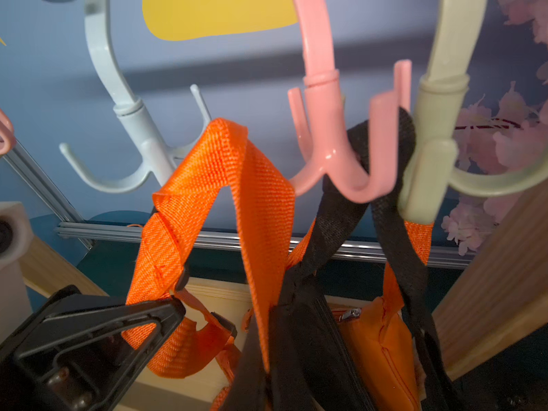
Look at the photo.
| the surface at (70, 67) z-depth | 392 mm |
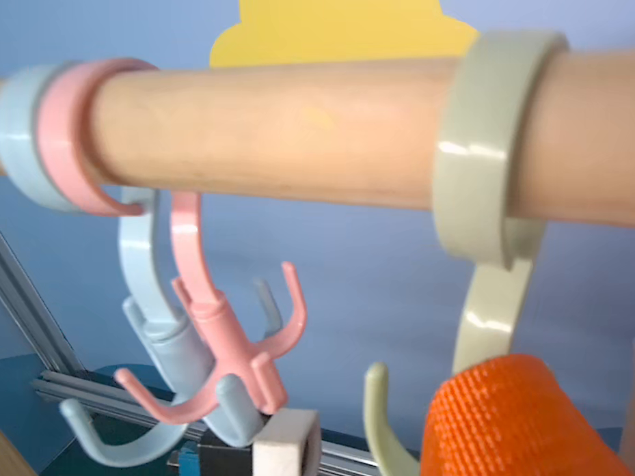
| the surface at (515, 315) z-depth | 83 mm |
